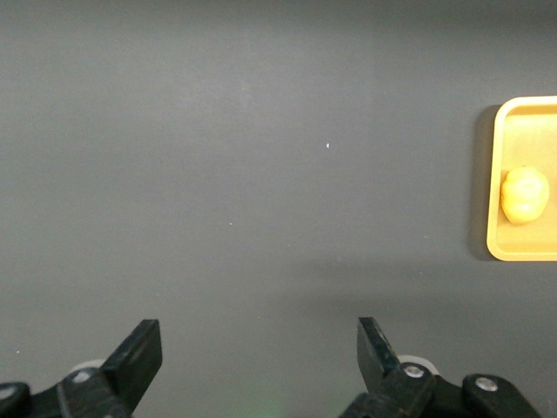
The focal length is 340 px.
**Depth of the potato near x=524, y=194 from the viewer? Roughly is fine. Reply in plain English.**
Looking through the camera, the potato near x=524, y=194 is about 519 millimeters away.

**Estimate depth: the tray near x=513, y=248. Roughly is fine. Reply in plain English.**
The camera depth at the tray near x=513, y=248 is 573 millimeters.

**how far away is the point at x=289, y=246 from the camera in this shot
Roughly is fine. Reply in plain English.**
The distance between the camera and the point at x=289, y=246 comes out to 602 millimeters.

